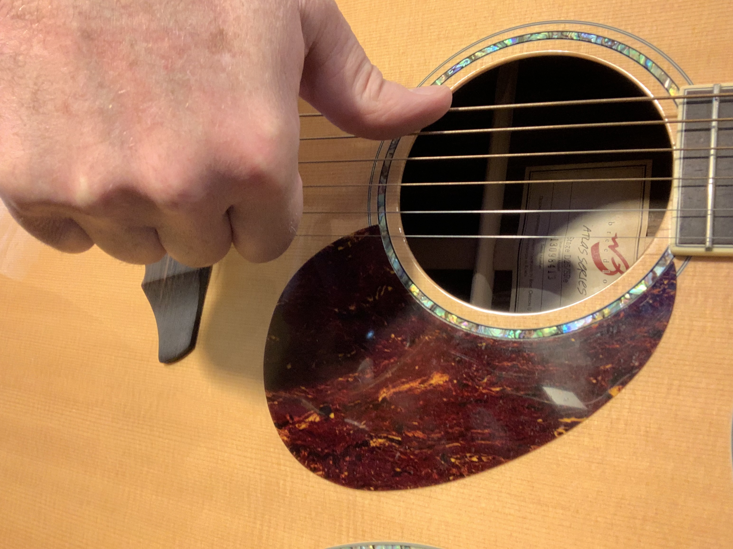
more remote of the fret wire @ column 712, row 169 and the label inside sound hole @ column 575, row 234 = The label inside sound hole
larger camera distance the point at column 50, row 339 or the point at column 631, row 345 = The point at column 50, row 339
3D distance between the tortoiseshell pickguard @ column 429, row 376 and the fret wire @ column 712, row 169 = 12.0 cm
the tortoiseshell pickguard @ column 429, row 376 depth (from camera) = 21.5 cm
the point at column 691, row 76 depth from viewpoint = 20.2 cm
